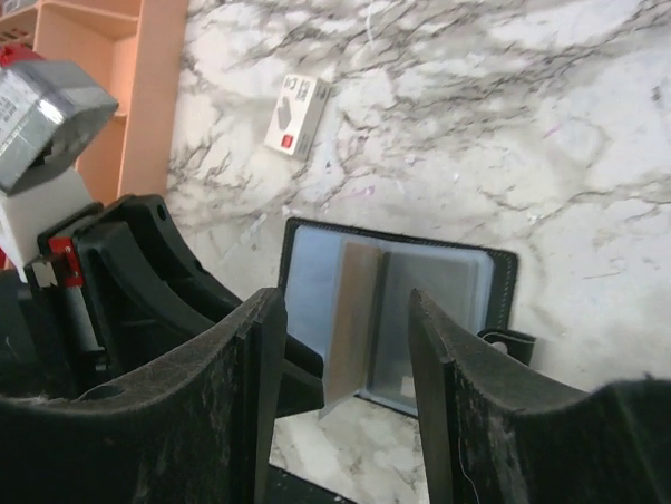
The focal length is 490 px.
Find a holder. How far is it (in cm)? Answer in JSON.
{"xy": [338, 303], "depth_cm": 26.2}
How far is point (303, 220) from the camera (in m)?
0.332
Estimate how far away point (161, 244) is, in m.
0.218
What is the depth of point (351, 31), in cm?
32.9
